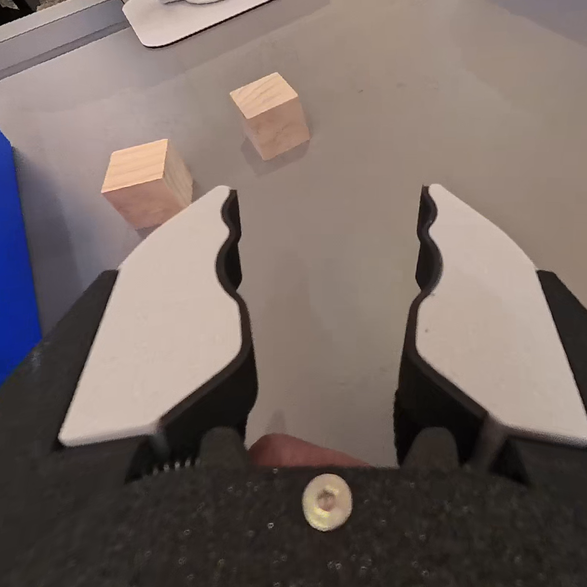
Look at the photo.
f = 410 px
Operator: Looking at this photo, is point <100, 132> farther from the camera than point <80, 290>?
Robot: Yes
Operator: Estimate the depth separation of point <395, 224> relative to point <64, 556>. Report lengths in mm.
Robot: 180
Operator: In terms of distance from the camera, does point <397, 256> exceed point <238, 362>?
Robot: Yes
